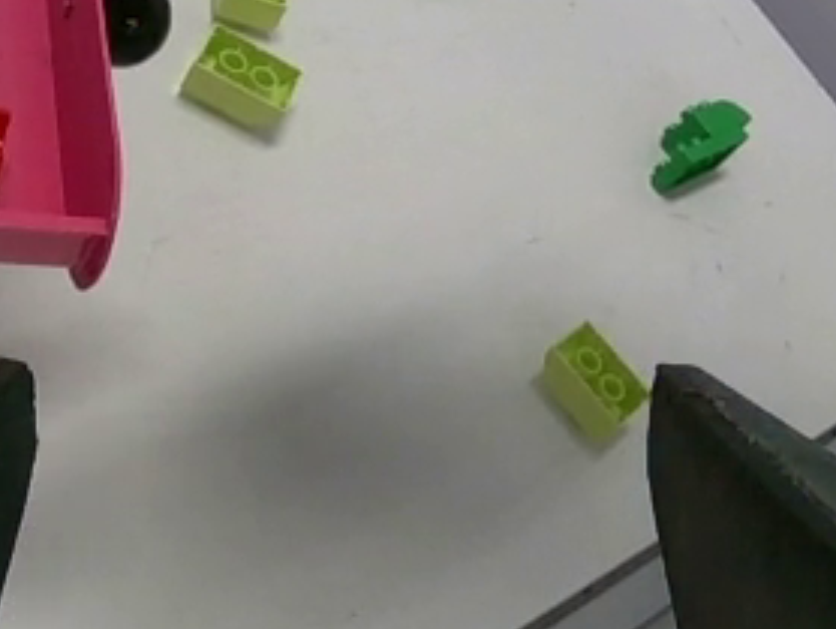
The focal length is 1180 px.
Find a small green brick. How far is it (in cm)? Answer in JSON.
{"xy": [590, 380], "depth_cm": 54.7}
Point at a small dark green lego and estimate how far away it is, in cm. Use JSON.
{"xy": [711, 130], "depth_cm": 68.7}
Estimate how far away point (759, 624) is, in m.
0.104
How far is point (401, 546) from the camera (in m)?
0.472
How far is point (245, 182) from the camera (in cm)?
53.9
